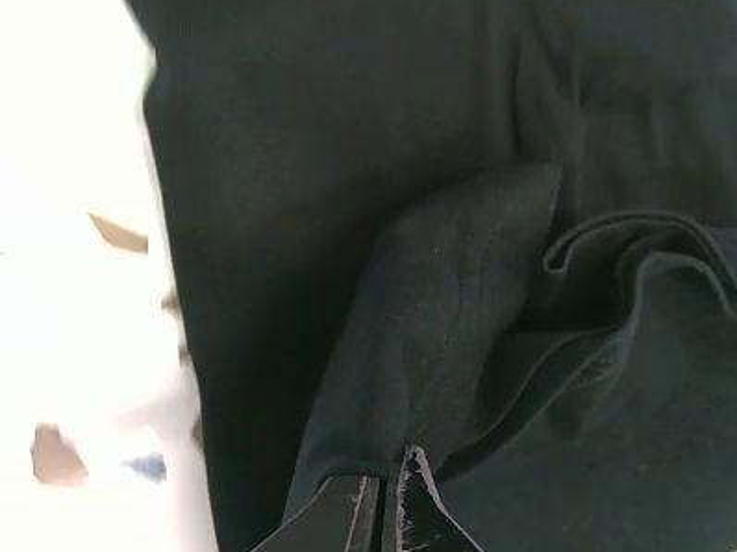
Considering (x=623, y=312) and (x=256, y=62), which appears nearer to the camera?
(x=256, y=62)

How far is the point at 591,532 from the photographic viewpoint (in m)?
0.248

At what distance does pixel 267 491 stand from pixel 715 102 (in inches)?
8.34

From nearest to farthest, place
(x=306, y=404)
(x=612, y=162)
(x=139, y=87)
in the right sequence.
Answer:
1. (x=139, y=87)
2. (x=306, y=404)
3. (x=612, y=162)

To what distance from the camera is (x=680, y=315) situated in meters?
0.229

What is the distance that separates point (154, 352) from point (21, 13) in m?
0.082

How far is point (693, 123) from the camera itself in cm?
26.2

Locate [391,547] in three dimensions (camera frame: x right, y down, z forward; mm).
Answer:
(3, 34, 88)

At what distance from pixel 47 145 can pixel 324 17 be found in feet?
0.252

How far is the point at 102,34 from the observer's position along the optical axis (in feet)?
0.578

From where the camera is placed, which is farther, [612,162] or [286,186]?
[612,162]

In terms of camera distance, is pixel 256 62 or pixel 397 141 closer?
pixel 256 62

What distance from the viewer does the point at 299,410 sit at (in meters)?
0.205

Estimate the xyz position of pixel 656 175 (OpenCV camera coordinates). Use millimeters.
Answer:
(105, -37, 258)

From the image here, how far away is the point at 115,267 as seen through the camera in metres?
0.182

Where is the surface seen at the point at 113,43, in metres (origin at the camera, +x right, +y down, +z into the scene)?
(-0.059, -0.054, 0.177)

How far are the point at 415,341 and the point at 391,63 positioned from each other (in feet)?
0.268

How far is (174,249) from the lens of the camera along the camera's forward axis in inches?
7.41

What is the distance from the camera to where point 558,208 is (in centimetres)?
23.9

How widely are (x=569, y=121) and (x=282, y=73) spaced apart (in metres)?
0.099

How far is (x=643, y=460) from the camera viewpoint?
250 millimetres

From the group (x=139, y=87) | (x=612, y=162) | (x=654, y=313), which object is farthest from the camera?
(x=612, y=162)
